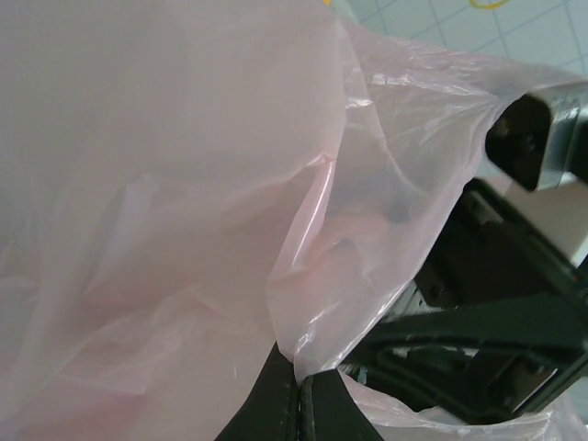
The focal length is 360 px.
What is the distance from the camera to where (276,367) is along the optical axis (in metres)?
0.071

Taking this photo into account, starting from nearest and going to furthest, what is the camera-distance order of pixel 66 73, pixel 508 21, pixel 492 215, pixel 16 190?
pixel 492 215
pixel 16 190
pixel 66 73
pixel 508 21

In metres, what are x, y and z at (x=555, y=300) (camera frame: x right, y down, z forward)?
(0.093, 0.028, 0.127)

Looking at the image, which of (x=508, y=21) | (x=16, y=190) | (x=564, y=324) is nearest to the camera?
(x=564, y=324)

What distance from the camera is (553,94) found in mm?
136

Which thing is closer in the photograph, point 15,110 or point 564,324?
point 564,324

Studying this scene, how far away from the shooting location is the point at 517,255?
0.154 m

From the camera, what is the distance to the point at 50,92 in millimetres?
273

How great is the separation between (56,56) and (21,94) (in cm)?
4.2

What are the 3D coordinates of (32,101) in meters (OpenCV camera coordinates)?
(-0.194, -0.090, 0.265)

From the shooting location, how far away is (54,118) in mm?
272

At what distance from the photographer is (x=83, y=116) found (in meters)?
0.284

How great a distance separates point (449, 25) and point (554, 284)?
2.036 feet

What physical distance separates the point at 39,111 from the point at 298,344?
0.289m

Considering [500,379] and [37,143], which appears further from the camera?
[37,143]

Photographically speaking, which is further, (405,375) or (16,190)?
(16,190)

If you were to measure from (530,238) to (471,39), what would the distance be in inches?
22.65

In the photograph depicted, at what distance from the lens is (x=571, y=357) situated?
116mm

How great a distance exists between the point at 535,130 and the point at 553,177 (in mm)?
22

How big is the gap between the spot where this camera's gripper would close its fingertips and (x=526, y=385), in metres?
0.093

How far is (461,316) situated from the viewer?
0.408ft

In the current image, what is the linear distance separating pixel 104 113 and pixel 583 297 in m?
0.325

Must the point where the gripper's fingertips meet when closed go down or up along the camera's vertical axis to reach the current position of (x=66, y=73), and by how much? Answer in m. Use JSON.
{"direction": "up", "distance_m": 0.150}

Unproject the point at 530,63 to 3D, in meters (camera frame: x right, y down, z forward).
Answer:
(0.378, -0.252, 0.566)

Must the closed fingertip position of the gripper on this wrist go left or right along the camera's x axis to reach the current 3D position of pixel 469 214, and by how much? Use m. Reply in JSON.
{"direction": "right", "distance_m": 0.090}

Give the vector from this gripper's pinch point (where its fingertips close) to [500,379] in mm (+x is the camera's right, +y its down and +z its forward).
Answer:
(79, 28, 42)

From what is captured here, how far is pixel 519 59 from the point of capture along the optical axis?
57.2 centimetres
